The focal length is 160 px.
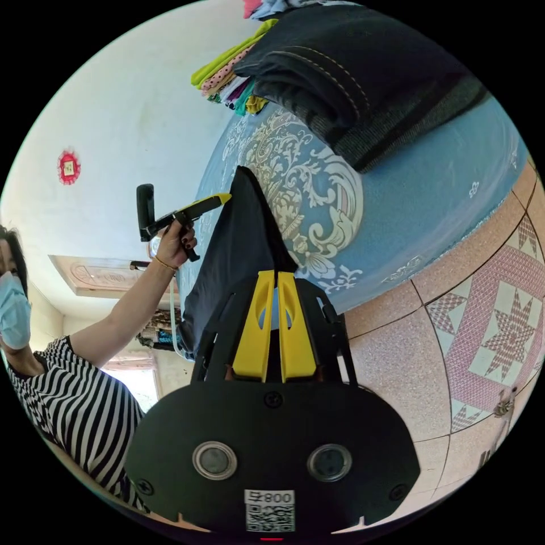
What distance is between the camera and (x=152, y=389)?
2.115 meters

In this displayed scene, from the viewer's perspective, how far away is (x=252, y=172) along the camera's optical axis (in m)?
0.336

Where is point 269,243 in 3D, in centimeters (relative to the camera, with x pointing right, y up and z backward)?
(-0.8, 5.4, -24.5)

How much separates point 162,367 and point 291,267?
11.905 feet

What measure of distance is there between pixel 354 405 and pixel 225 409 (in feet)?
0.146

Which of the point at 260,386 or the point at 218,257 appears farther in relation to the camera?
the point at 218,257

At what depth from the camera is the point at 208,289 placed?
20.86 inches

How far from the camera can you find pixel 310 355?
0.065 metres

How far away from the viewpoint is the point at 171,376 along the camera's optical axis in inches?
95.42

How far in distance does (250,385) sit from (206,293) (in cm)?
55.9

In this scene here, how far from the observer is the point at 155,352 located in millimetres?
2446

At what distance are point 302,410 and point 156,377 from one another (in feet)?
12.305

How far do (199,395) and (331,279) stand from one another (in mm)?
193

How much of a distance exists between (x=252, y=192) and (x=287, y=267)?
0.639 feet

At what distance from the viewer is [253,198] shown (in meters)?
0.299

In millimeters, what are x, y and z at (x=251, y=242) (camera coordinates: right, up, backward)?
(-43, 66, -295)

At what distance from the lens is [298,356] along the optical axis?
65 mm

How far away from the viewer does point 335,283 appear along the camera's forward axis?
0.206 meters

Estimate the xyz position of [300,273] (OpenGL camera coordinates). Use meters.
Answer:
(0.036, 0.005, -0.218)

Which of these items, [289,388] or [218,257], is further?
[218,257]
